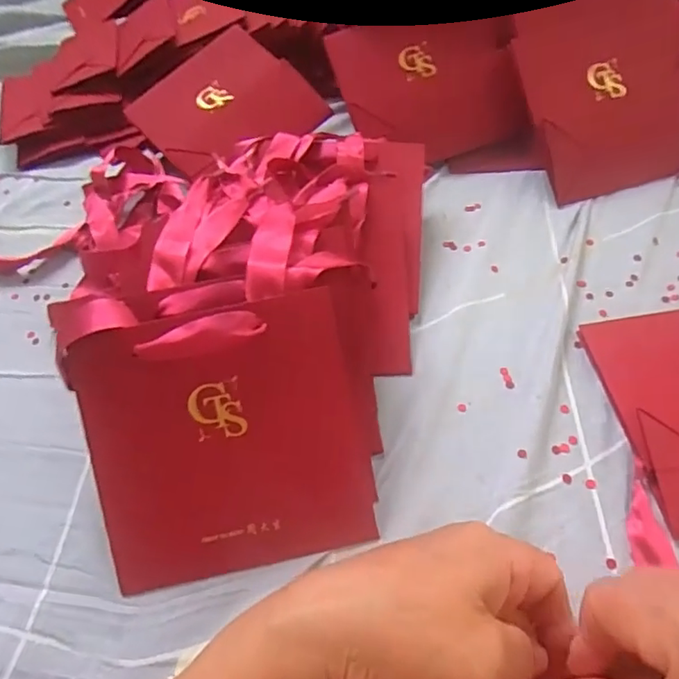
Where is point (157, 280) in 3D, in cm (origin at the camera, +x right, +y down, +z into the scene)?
(-10.6, -3.4, 31.9)

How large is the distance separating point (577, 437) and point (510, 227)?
186 millimetres

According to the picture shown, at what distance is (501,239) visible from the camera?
1.412 feet

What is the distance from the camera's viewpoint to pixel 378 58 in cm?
48.7

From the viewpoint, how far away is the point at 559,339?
359mm

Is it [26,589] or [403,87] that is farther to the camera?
[403,87]

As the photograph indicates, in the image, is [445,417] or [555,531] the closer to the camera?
[555,531]

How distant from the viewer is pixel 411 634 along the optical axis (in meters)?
0.185

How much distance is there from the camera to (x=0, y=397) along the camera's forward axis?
394 mm

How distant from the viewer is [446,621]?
18.8 cm

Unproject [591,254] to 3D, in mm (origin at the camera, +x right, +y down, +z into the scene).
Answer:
(189, -64, 413)

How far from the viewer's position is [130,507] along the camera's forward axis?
0.284 metres

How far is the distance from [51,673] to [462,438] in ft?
0.813

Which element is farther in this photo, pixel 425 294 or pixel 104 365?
pixel 425 294

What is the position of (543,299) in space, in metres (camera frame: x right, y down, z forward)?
(0.142, -0.028, 0.383)

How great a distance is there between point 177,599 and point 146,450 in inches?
3.11

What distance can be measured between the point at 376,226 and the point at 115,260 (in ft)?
0.688

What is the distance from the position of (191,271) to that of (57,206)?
270 mm

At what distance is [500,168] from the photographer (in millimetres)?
486

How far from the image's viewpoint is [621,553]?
11.18 inches

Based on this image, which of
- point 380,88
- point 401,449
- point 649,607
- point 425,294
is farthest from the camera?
point 380,88

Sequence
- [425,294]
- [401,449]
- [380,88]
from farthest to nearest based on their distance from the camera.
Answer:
[380,88]
[425,294]
[401,449]

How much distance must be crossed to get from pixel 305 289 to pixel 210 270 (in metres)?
0.068
